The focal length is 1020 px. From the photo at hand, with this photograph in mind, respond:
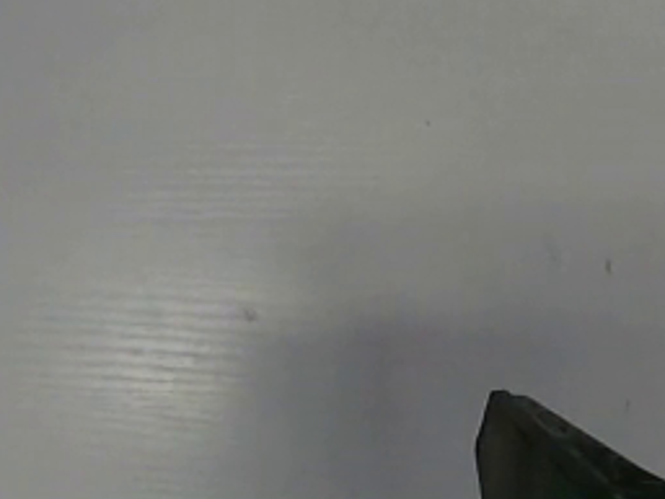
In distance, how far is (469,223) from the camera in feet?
1.342

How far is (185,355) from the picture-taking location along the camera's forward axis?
0.405 metres

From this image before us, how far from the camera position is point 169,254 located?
1.339ft

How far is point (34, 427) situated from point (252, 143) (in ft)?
0.477

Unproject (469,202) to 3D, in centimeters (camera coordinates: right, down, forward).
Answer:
(5.4, -1.8, 41.0)

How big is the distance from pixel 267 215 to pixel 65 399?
111 millimetres

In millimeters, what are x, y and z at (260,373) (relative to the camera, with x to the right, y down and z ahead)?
(-29, 50, 405)

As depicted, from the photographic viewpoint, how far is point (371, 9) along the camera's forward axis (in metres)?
0.415

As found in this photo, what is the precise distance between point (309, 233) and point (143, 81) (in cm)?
9.2

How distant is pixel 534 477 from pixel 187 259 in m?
0.301

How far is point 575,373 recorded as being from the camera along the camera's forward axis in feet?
1.327

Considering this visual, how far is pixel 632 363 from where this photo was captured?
0.405 metres

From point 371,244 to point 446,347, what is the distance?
0.051m

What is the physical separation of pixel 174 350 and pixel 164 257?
38 millimetres

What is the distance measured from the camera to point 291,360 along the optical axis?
1.329ft

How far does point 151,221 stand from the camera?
40.9 cm

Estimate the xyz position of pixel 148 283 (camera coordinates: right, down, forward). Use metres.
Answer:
(-0.075, 0.014, 0.407)

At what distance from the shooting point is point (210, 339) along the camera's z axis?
40.6cm
